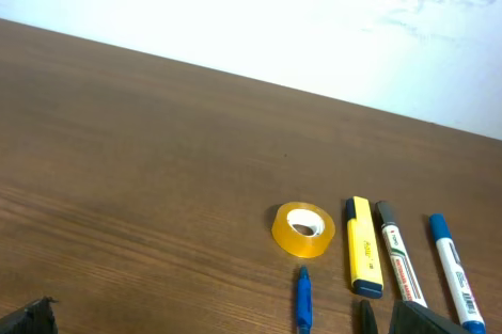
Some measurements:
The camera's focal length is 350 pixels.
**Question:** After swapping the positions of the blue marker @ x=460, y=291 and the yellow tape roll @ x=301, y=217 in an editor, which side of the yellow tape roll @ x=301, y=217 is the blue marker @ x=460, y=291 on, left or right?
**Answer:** left

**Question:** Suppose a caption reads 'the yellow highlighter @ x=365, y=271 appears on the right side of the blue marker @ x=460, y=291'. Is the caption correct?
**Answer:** no

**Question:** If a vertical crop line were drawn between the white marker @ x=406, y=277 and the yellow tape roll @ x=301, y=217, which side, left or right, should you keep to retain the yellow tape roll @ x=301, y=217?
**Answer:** left

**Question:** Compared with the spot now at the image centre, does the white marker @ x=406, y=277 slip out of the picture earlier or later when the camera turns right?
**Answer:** later

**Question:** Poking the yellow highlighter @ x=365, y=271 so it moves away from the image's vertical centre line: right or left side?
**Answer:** left

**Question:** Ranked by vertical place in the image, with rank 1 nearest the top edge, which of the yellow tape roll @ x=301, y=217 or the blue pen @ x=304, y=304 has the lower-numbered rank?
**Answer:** the yellow tape roll

